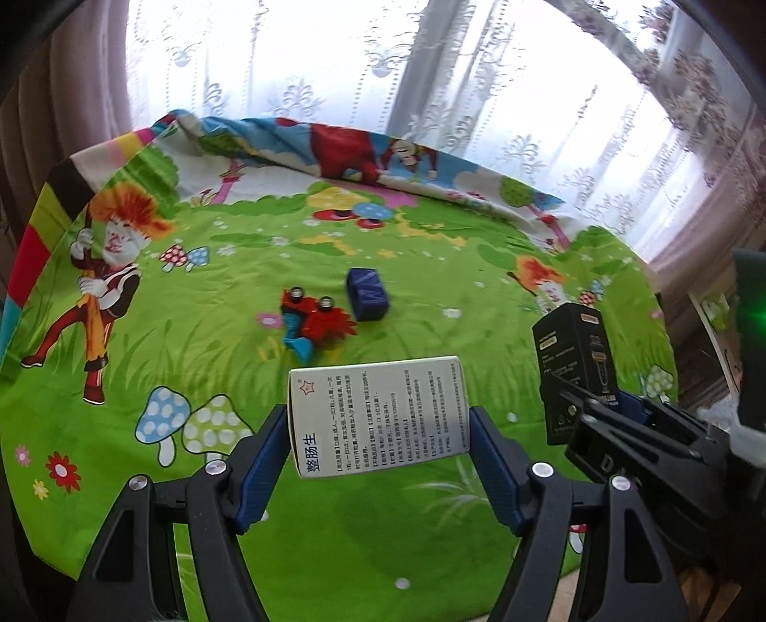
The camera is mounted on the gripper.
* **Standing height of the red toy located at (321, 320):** 3.5 centimeters
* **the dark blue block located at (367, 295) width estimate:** 3.4 centimeters
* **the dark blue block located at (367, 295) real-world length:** 5.3 centimeters
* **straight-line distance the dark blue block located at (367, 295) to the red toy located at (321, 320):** 5.3 centimeters
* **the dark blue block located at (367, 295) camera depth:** 26.4 centimeters
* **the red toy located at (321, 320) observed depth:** 23.3 centimeters
